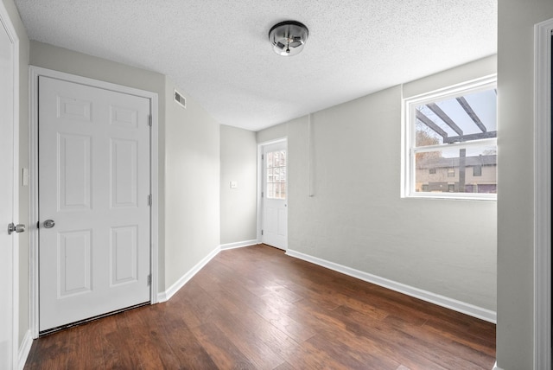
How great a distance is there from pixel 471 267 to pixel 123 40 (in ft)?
12.2

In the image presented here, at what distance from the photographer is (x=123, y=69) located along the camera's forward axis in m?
2.44

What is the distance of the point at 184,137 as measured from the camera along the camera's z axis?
3203 millimetres

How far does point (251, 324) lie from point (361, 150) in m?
2.43

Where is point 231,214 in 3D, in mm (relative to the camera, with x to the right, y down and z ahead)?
(-886, 582, 4875)

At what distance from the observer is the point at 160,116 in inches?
104

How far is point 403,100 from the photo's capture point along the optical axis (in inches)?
114

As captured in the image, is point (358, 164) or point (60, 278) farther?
point (358, 164)

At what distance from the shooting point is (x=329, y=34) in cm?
195

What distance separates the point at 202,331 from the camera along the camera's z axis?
83.4 inches

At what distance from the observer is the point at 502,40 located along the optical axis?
1519mm

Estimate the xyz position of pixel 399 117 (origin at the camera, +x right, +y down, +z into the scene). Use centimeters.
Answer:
(144, -79, 292)

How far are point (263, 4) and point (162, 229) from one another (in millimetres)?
2261

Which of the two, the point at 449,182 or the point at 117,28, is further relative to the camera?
the point at 449,182

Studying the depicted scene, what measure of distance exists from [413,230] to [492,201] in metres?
0.77

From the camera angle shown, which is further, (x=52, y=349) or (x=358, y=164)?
(x=358, y=164)

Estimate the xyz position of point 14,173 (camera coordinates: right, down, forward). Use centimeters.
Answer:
(-168, -7, 160)

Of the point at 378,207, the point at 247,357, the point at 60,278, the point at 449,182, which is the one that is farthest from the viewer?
the point at 378,207

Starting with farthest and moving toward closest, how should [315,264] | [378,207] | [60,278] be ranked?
[315,264] > [378,207] > [60,278]

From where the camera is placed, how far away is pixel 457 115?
2.57 m

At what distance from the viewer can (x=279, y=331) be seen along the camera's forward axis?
211cm

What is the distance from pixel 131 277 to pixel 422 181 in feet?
10.7

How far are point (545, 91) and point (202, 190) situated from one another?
365 centimetres
